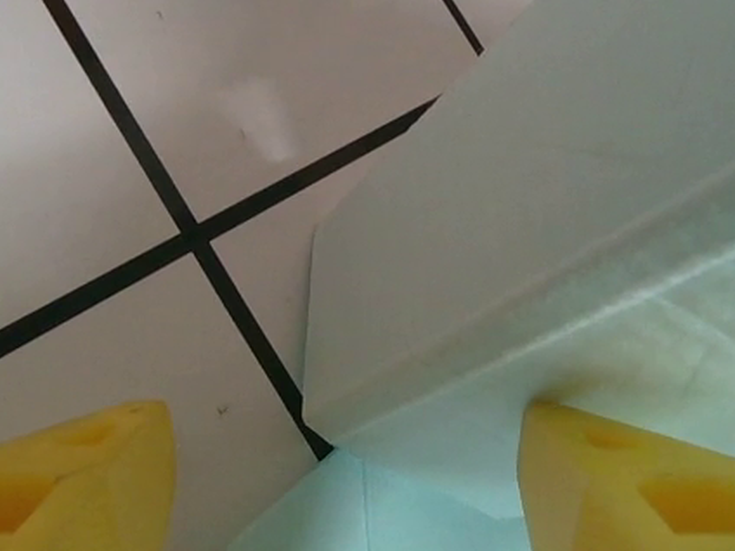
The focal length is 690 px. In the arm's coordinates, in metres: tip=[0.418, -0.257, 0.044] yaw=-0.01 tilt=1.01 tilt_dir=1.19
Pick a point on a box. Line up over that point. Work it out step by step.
Box: pixel (617, 116)
Spot straight below the gripper: (250, 453)
Offset right in the image ≈ 0.005 m
Offset up in the image ≈ 0.028 m
Image right, in the arm's axes = (cos(yaw), sin(yaw)) = (cos(-0.01), sin(-0.01)) = (1.000, -0.010)
Image up, in the arm's axes = (-sin(yaw), cos(yaw)) = (0.010, 1.000)
Move = offset right × image right + offset up × image up = 0.005 × (1.000, -0.010) + 0.028 × (0.010, 1.000) = (0.005, 0.028) m
Goal = tip + move = (0.418, -0.257) + (0.005, 0.028) = (0.423, -0.229) m
Length of the move = √(0.005² + 0.028²) = 0.028 m
Lined up already (within 0.02 m)? 0.028 ≥ 0.02, so no
